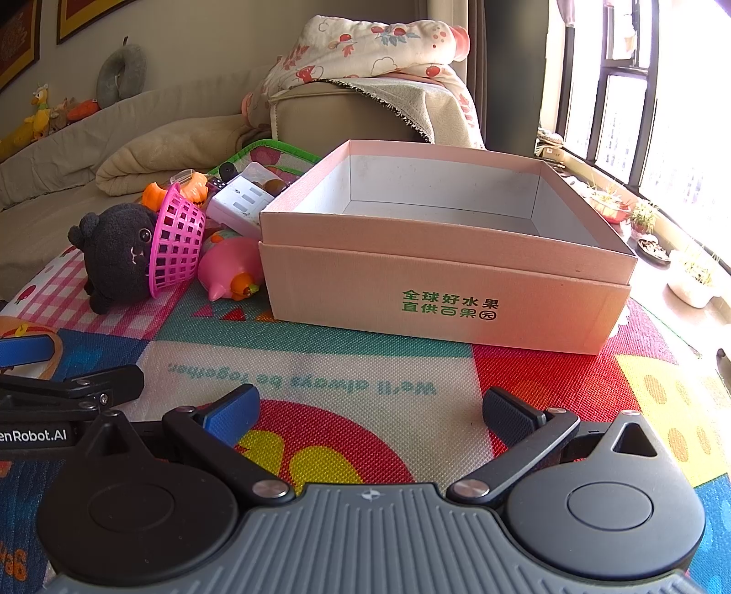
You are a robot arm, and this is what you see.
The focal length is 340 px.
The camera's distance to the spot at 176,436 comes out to 0.072 meters.
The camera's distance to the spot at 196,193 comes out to 0.234 meters.
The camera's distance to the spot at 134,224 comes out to 0.175 meters.
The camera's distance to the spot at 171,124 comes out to 0.681 meters.
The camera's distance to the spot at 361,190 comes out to 0.329 meters.
